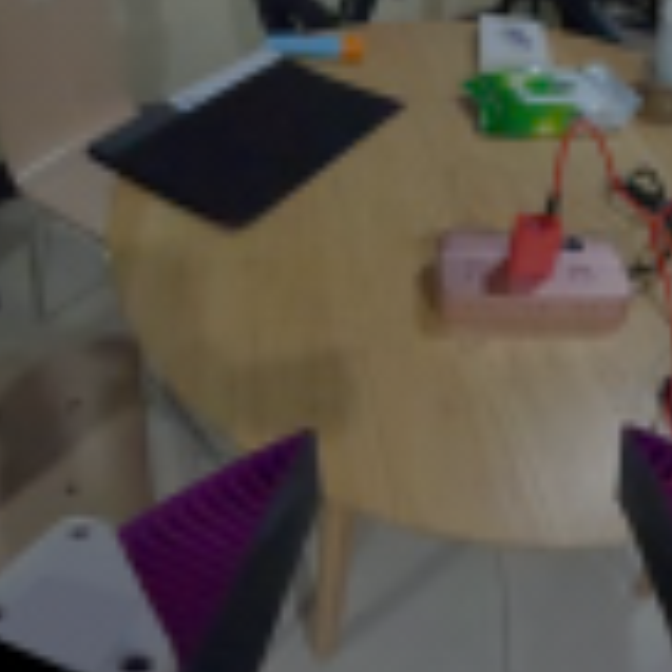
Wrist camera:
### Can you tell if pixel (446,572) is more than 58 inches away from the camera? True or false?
false

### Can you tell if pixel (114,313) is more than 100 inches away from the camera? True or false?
false

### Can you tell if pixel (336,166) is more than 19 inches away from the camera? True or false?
true

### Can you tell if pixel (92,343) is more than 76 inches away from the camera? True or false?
false

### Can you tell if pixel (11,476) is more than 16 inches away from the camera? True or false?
true

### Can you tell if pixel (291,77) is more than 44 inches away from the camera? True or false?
false

